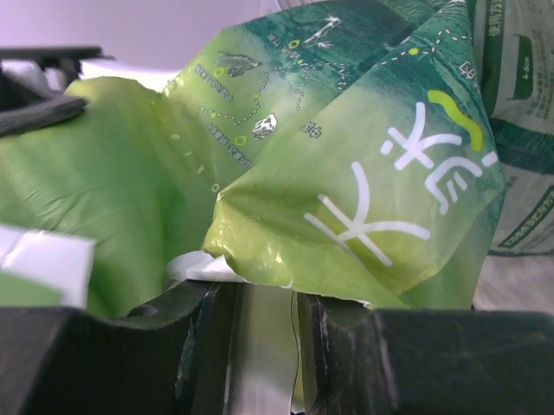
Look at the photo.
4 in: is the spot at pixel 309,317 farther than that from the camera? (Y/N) N.
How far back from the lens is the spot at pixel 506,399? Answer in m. Approximately 0.028 m.
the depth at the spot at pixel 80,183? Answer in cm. Approximately 12.3 cm.
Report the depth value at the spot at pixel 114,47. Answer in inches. Approximately 21.5 in.
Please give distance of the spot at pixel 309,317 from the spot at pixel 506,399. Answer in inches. Approximately 1.8 in.
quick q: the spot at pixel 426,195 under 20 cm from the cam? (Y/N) Y.
